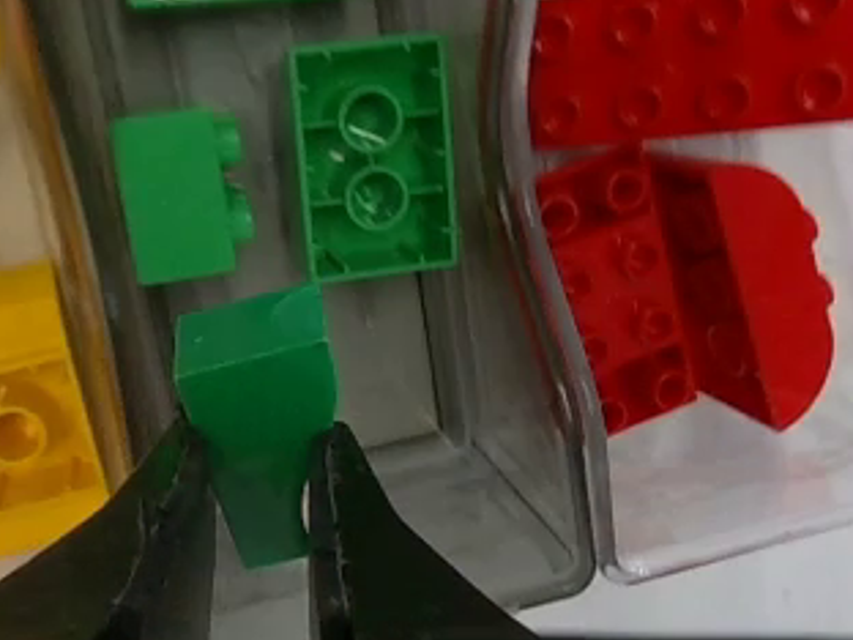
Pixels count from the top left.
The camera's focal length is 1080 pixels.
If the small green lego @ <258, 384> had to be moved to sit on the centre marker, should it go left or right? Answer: right
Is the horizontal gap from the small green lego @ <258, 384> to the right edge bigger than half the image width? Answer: yes
